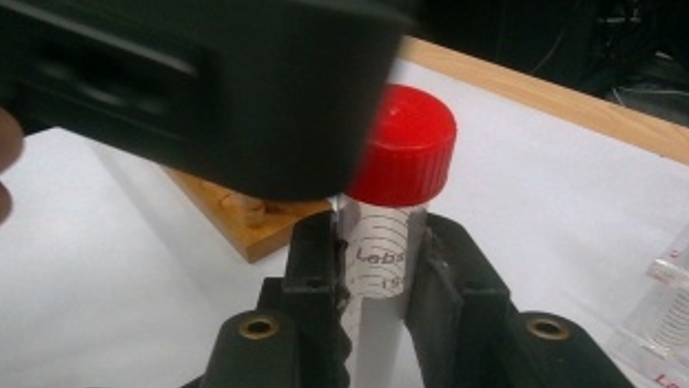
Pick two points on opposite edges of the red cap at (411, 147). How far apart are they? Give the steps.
Real size ≈ 1.8 cm
Endpoints: (388, 207), (431, 96)
Size in the image = √((431 - 388)² + (207 - 96)²) = 119 px
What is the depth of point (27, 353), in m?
0.262
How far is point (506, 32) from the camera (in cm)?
145.5
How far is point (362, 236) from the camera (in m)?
0.076
